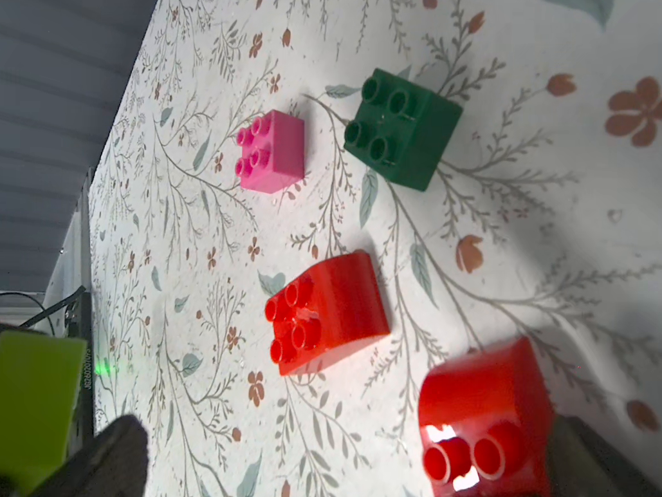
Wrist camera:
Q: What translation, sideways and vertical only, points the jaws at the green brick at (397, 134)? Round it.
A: Shift it 2 cm right and 4 cm up.
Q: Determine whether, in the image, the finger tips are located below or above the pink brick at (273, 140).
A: The finger tips appear below the pink brick at (273, 140) in the image.
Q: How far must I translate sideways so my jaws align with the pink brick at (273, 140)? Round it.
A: Roughly 4 cm left for the pink brick at (273, 140).
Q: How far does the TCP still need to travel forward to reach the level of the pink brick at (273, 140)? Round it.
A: The pink brick at (273, 140): 14 cm.
